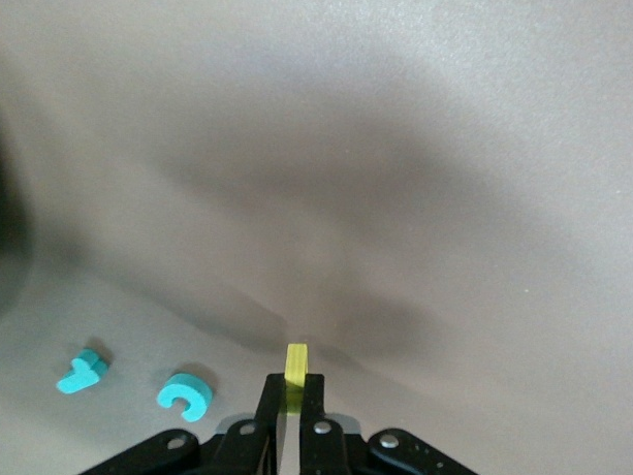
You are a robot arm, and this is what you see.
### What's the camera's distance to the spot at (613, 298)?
about 6.3 in

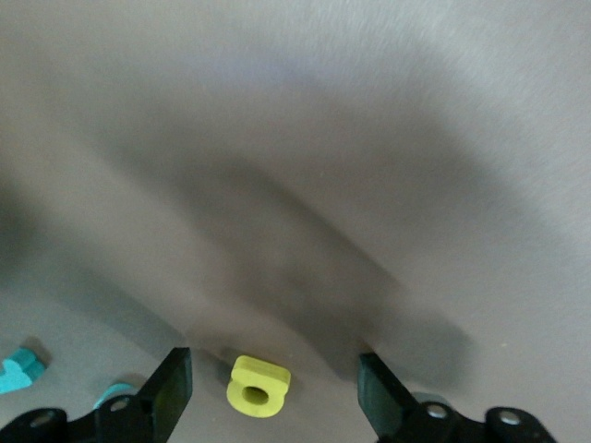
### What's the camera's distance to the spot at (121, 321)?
about 6.0 in

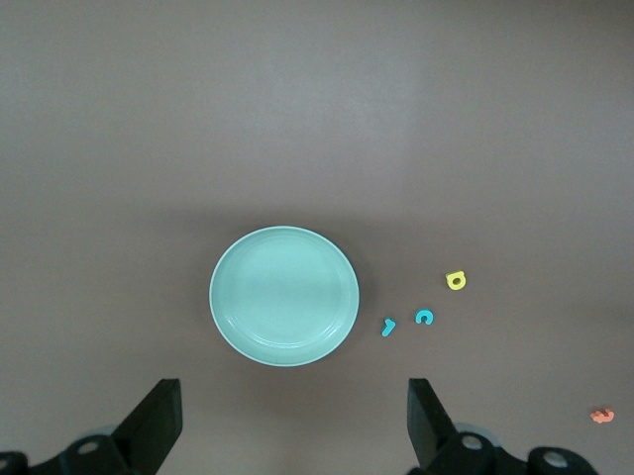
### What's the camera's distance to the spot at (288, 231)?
about 19.7 in

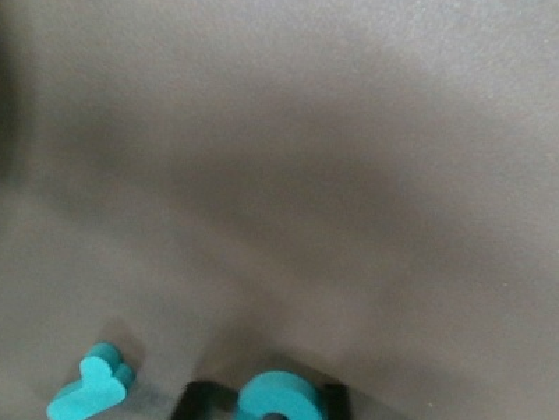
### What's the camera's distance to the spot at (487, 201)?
about 5.3 in

